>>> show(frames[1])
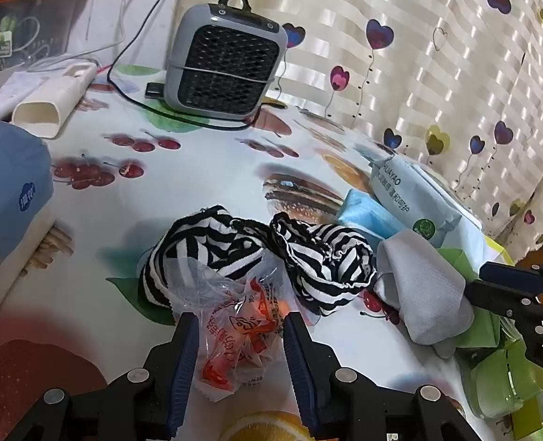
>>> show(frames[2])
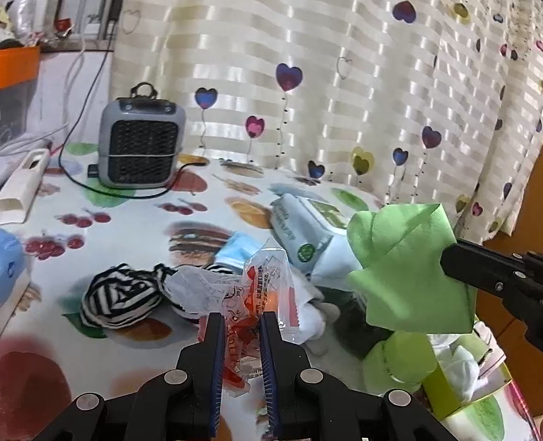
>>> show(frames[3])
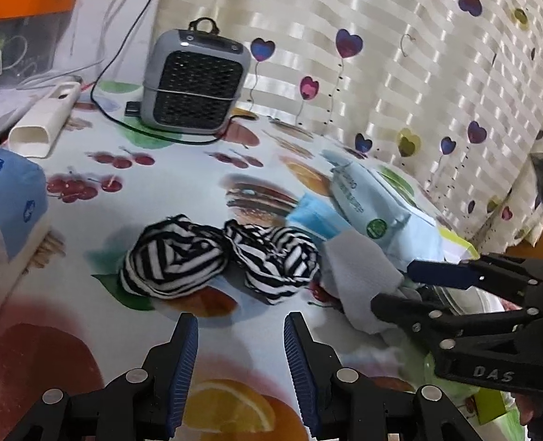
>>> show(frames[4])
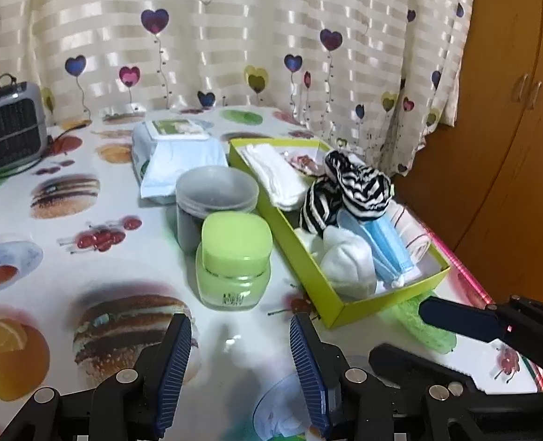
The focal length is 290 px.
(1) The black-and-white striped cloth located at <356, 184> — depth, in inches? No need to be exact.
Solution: 10
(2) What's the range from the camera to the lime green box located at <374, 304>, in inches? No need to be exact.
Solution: 8
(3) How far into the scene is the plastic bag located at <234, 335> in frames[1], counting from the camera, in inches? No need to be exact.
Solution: 5
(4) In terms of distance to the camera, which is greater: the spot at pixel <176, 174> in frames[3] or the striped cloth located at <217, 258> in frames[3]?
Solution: spot at pixel <176, 174> in frames[3]
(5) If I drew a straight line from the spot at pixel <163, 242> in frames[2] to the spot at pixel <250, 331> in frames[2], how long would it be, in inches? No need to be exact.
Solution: 9
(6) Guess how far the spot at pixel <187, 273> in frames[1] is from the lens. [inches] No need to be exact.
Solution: 5
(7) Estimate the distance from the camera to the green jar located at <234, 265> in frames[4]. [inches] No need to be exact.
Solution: 7
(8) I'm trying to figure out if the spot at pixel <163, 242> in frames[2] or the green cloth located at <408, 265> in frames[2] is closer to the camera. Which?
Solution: green cloth located at <408, 265> in frames[2]
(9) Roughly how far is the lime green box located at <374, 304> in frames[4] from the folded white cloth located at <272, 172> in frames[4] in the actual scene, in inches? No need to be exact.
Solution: 6
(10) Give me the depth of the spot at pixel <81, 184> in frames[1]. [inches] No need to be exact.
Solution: 7
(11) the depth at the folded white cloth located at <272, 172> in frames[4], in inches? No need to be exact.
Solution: 11
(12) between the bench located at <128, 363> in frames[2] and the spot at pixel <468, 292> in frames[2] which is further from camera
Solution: bench located at <128, 363> in frames[2]
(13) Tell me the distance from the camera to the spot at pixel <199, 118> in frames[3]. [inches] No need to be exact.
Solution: 13
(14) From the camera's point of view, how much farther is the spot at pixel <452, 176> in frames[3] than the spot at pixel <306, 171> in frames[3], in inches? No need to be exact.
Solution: 13
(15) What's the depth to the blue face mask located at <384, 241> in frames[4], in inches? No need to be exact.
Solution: 10
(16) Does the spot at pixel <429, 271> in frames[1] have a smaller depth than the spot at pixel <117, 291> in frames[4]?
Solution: Yep
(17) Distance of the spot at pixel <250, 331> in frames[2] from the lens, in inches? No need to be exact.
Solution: 5
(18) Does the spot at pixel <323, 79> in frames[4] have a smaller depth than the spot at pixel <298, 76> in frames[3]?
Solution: Nope
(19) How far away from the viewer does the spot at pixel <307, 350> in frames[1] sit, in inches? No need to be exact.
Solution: 3
